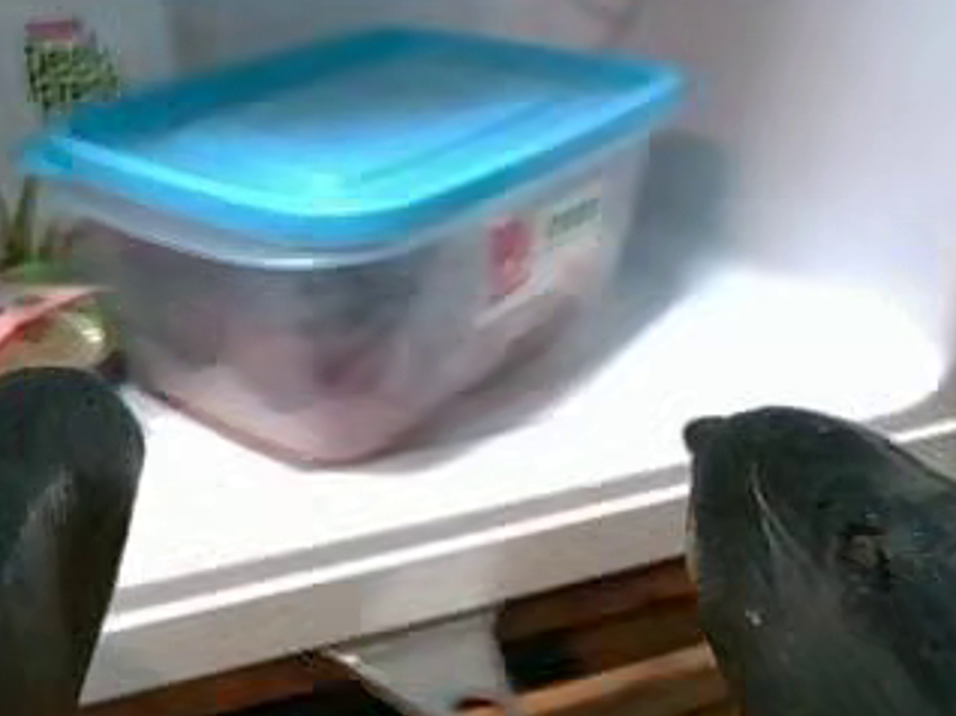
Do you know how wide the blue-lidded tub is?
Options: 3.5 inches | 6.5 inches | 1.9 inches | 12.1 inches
6.5 inches
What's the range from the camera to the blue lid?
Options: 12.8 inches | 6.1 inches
12.8 inches
